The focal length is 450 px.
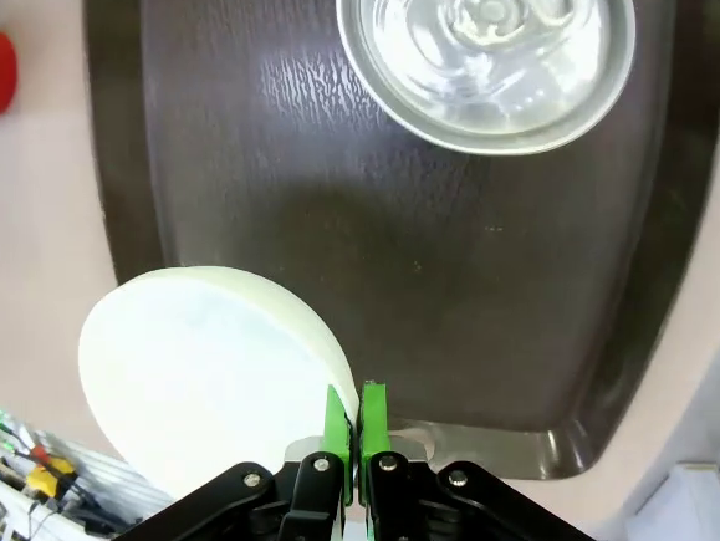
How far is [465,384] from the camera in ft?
0.816

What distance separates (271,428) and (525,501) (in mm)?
113

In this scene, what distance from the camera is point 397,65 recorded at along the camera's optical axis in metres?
0.174

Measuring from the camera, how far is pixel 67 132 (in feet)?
0.722

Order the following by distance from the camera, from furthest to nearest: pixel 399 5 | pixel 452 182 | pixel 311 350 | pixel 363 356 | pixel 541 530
1. pixel 363 356
2. pixel 452 182
3. pixel 399 5
4. pixel 311 350
5. pixel 541 530

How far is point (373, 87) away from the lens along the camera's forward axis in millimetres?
178

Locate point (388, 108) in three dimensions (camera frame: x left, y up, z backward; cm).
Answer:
(-1.2, 6.8, -18.1)

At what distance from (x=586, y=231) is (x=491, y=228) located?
0.154 feet

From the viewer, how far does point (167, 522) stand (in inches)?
3.02

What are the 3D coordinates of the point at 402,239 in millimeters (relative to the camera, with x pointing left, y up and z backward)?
(-20, 15, -214)

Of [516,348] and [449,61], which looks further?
[516,348]

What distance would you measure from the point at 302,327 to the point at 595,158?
14.9 centimetres

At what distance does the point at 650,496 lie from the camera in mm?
1508

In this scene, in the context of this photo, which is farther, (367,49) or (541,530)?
(367,49)

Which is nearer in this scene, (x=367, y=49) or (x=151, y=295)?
(x=151, y=295)

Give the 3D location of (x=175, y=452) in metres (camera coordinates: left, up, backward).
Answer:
(0.077, -0.075, -0.167)

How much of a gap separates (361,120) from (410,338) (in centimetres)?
11.7

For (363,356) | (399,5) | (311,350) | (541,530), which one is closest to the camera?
(541,530)

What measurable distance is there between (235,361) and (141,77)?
15.1 centimetres

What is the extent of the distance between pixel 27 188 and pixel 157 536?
0.272 m

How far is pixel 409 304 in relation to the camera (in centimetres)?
23.0

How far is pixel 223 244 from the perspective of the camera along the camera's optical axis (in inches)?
9.18

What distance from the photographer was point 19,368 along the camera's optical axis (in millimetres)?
340
